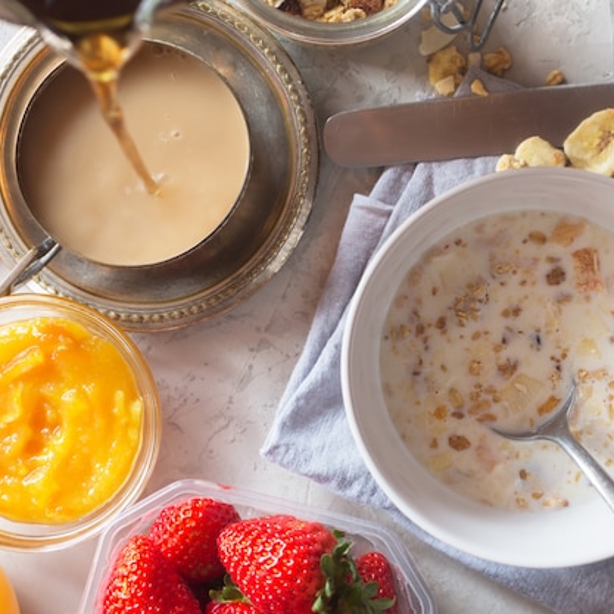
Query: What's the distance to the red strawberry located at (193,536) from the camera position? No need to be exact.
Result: 58 cm.
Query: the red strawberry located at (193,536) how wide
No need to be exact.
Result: 3 cm.
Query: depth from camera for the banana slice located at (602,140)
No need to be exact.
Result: 59 cm.
